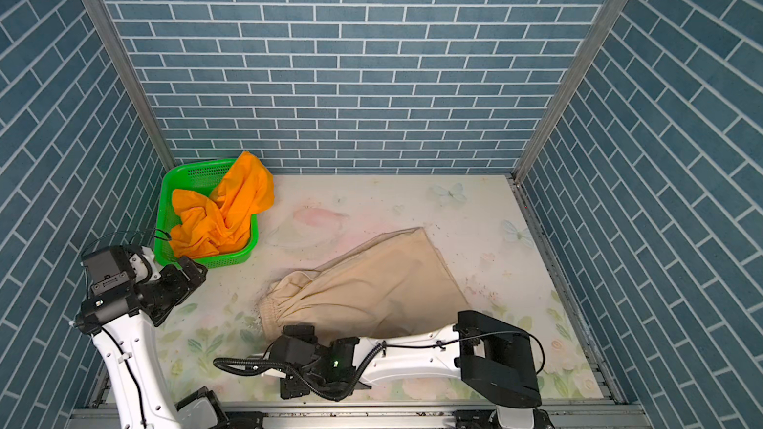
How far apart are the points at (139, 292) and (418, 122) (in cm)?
89.9
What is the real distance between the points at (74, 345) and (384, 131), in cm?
97.7
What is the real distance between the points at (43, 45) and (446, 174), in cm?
113.5
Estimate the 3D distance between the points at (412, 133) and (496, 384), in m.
0.844
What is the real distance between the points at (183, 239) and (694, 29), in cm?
122.8
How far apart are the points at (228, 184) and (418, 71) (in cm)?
61.9
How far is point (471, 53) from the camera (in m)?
0.957
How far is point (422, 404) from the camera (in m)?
0.804
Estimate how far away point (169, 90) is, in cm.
104.3
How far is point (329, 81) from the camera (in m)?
1.016
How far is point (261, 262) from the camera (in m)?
1.029
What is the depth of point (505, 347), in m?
0.495
